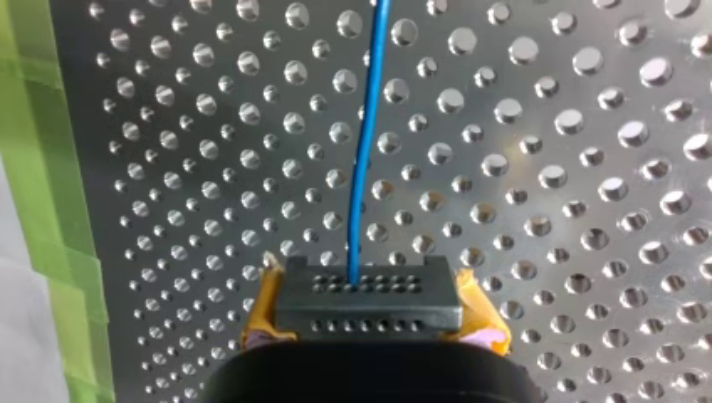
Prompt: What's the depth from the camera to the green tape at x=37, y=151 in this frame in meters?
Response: Roughly 0.257 m from the viewpoint.

